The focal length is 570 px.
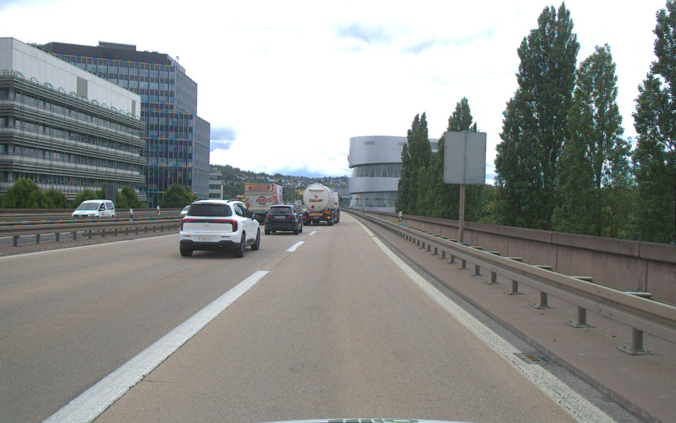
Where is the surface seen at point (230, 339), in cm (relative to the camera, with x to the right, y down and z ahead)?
(-130, 143, 651)

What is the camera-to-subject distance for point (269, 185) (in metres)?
48.9

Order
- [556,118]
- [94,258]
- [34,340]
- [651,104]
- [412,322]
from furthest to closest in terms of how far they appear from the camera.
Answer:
[556,118] → [651,104] → [94,258] → [412,322] → [34,340]

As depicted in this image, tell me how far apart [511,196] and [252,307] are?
39561mm

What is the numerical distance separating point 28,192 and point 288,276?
199 feet

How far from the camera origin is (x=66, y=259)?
15494 mm

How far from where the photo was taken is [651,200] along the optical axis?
81.2ft

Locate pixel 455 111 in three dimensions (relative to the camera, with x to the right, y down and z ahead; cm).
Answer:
(1493, -1231, 7574)

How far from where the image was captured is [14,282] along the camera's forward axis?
10.7 meters

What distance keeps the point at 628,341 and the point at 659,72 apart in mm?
23629

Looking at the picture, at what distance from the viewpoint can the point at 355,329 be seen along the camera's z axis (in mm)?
7234

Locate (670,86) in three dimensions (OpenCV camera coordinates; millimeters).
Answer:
(14127, -5013, 24553)

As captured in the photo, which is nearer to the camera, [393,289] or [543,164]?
[393,289]

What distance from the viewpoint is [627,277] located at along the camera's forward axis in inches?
323

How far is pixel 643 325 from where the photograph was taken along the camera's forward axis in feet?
17.7

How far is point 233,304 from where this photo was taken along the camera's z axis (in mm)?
8939

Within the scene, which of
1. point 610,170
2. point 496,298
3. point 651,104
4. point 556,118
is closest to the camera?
point 496,298

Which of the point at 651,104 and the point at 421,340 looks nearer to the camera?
the point at 421,340

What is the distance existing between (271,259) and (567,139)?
87.6ft

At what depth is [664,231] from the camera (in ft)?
83.1

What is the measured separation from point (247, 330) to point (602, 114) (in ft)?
108

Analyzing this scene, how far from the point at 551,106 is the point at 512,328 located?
38.6 meters

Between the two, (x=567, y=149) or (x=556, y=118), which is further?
(x=556, y=118)
